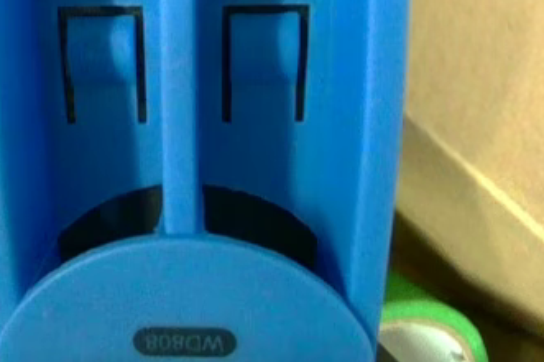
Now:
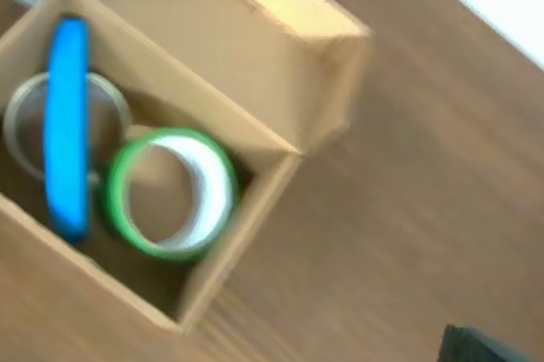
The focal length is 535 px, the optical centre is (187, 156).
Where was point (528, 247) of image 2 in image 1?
out of view
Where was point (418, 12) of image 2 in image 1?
out of view
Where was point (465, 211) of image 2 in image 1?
out of view
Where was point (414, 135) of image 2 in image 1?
out of view
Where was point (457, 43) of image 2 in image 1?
out of view
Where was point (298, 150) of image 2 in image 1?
out of view
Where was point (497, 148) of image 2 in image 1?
out of view
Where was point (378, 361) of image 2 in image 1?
out of view
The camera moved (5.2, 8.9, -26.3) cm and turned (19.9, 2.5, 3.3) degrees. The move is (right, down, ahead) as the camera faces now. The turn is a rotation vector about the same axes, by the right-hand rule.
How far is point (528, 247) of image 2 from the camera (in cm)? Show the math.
Match in image 1: out of view, so can't triangulate
Depth by eye ≈ 48.5 cm
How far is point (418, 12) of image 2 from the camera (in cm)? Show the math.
Match in image 1: out of view, so can't triangulate
Depth by eye ≈ 53.0 cm
